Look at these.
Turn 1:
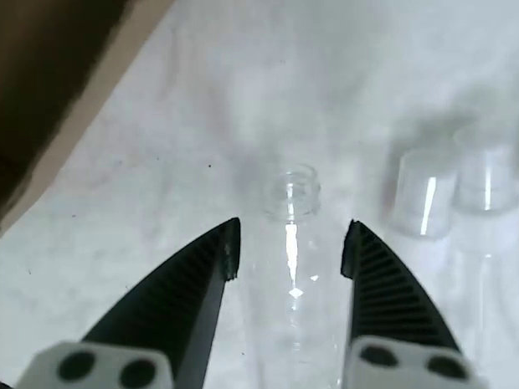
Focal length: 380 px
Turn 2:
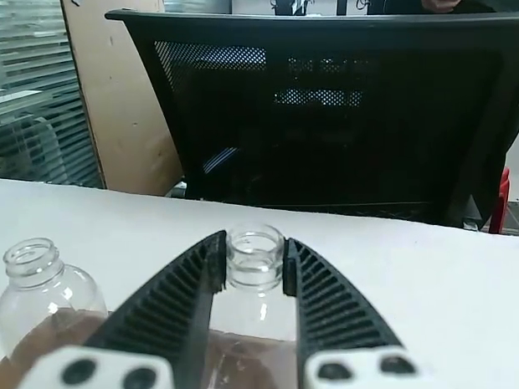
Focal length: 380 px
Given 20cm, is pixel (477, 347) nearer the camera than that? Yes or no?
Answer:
No.
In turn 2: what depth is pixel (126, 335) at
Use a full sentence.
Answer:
From the lens, pixel (126, 335) is about 8.6cm away.
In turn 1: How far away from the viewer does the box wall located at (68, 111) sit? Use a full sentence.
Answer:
The box wall located at (68, 111) lies at roughly 13.7cm from the camera.
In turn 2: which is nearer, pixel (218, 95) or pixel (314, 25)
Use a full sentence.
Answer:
Comparing pixel (218, 95) with pixel (314, 25), the nearer to the camera is pixel (314, 25).
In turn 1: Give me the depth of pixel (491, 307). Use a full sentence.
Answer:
Seen from the camera, pixel (491, 307) lies at a depth of 16.6cm.
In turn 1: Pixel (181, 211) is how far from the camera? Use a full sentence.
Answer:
As far as I can tell, pixel (181, 211) is 15.9cm from the camera.
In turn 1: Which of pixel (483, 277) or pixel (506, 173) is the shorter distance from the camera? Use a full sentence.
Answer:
Looking at pixel (483, 277) and pixel (506, 173), the camera sits closer to pixel (506, 173).
